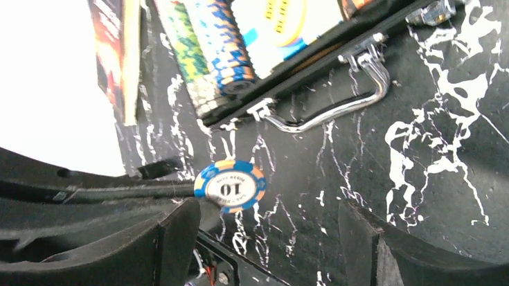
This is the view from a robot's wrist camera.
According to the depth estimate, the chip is 17 cm from the camera.
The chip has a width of 4 cm.
